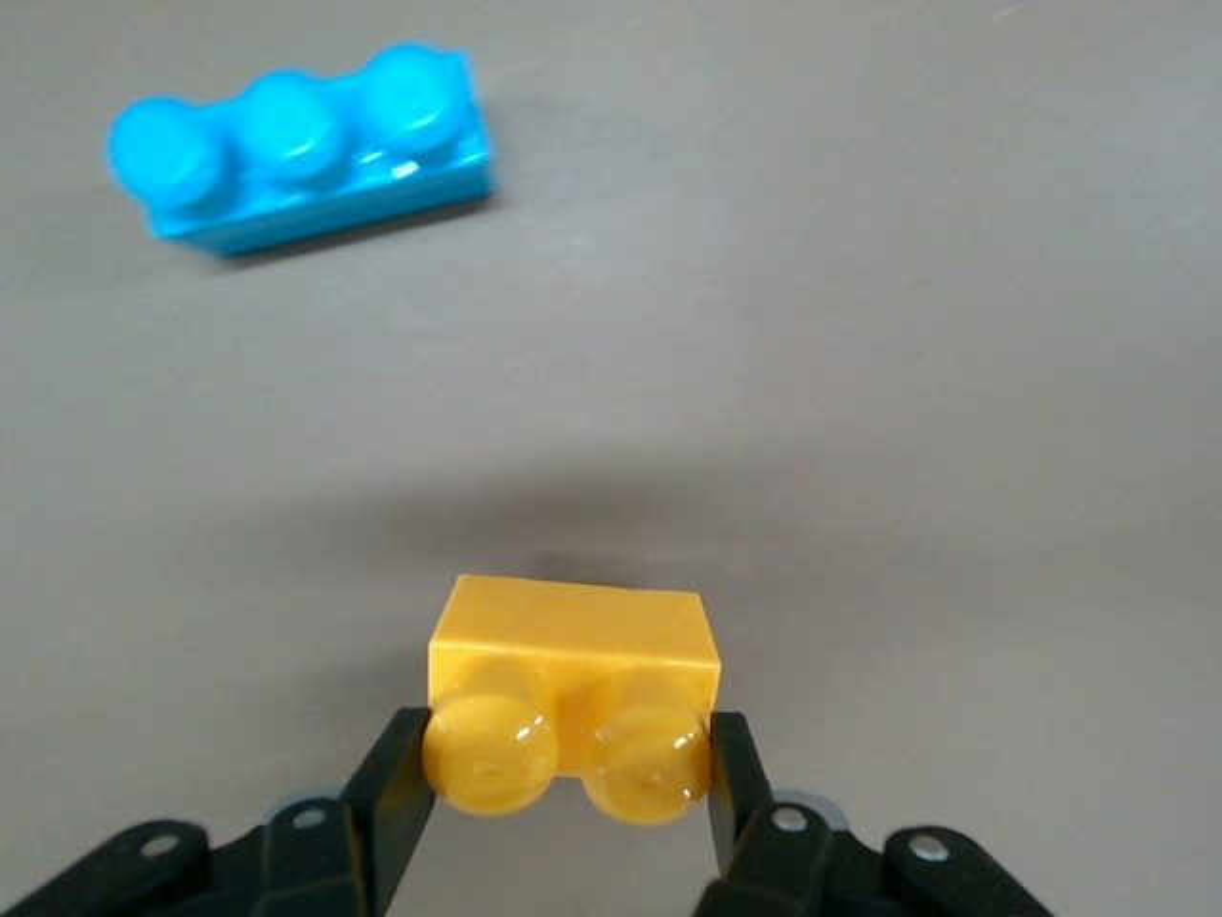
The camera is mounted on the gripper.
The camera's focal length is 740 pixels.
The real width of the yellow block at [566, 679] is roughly 6.1 cm.
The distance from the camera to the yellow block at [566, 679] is 15.7 cm.
